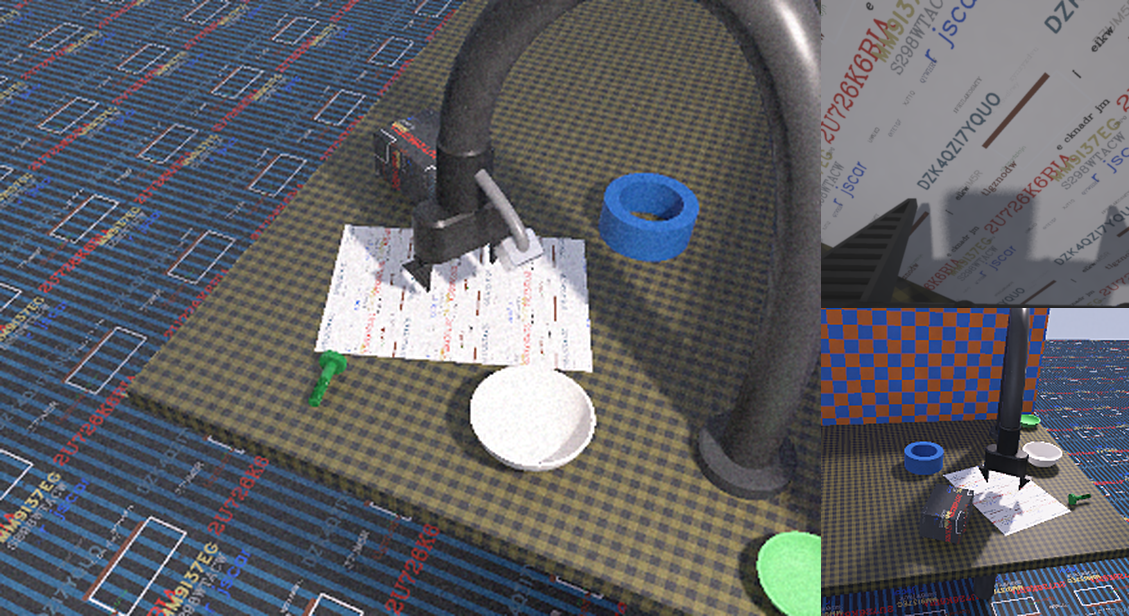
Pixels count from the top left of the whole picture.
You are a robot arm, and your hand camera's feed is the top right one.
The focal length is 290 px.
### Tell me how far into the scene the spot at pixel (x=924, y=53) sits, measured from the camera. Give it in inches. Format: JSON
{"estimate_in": 4.1}

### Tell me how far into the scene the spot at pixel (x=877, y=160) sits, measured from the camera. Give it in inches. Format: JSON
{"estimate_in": 5.2}

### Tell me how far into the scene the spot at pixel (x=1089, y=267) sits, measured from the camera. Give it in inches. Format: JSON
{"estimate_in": 6.2}

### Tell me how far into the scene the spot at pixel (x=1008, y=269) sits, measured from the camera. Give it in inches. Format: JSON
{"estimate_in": 6.4}

